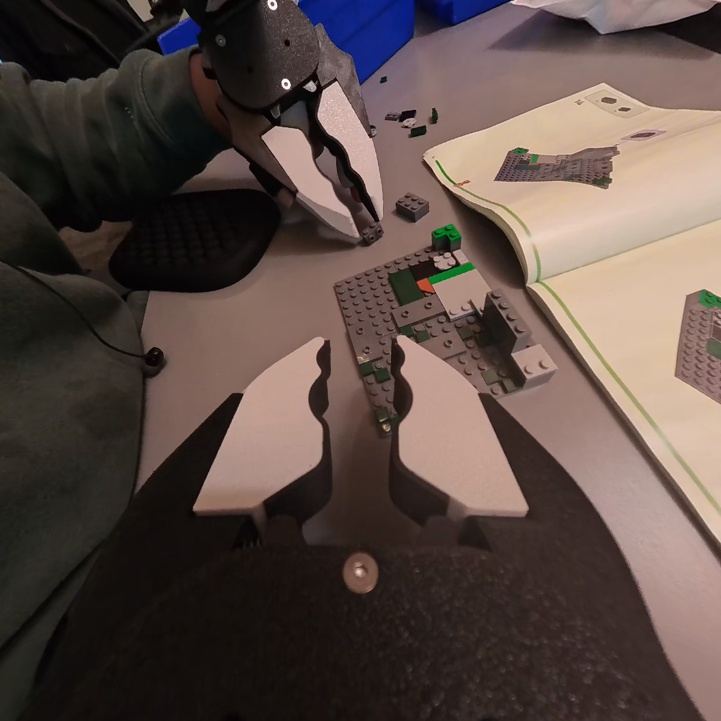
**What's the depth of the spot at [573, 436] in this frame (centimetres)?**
Somewhere near 15.0 cm.

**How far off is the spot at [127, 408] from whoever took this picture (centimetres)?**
Estimated at 21.3 cm.

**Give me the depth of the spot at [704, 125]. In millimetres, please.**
I'd say 202 mm.

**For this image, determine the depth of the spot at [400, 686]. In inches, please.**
1.5 in from the camera.

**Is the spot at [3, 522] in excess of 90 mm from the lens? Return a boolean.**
true

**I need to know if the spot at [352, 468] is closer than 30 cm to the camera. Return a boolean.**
true

